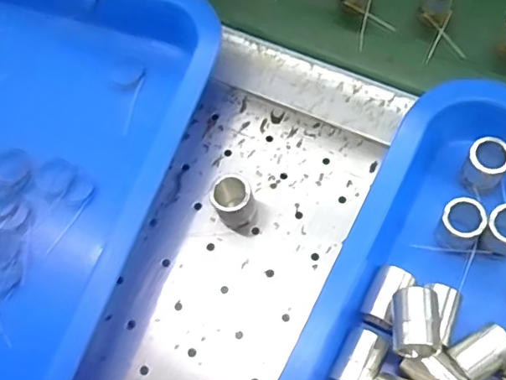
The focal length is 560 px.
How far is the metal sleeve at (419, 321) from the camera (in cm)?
28.1
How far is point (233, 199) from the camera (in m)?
0.311
